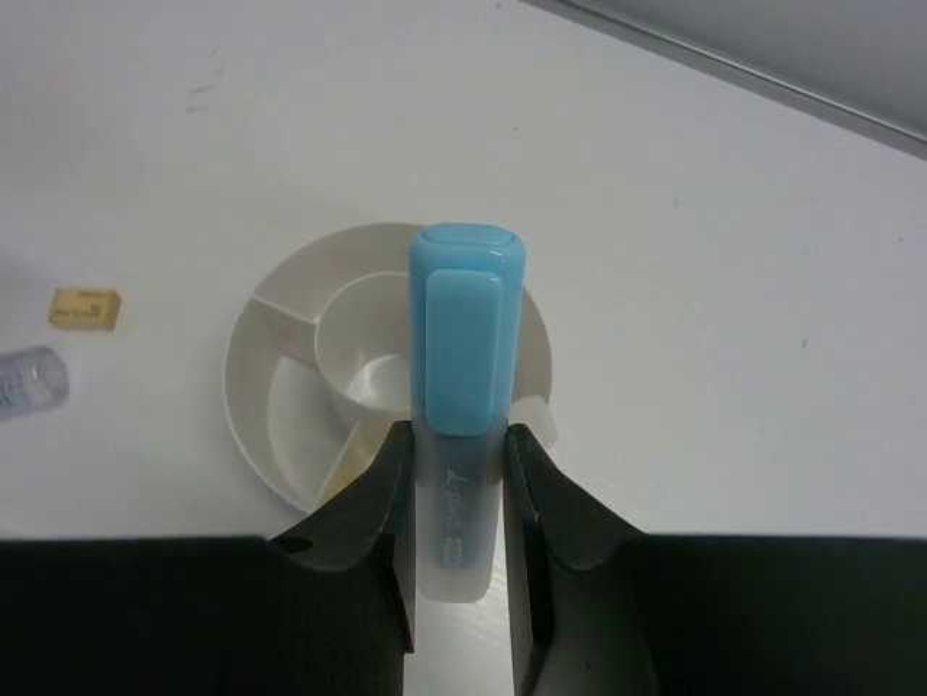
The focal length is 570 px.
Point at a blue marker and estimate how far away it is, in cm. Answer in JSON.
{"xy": [465, 267], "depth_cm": 10.9}
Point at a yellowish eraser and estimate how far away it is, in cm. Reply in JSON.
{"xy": [78, 308], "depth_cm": 33.5}
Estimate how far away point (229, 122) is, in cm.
41.0
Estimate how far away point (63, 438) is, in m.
0.316
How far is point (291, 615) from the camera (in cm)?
4.7
